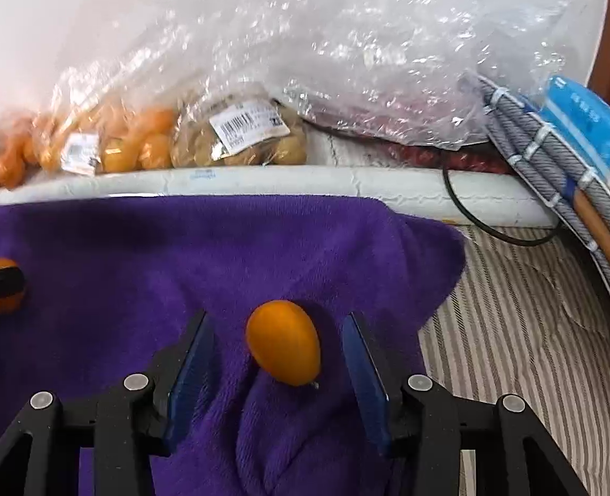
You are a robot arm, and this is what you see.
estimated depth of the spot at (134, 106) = 24.8 cm
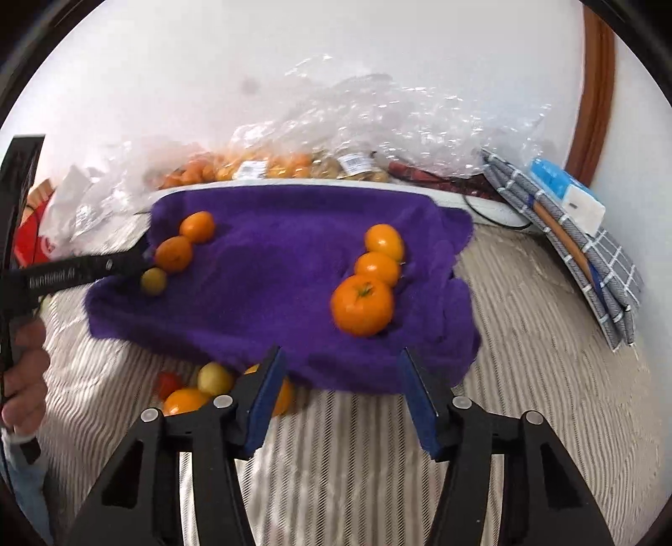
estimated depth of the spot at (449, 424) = 6.9 cm
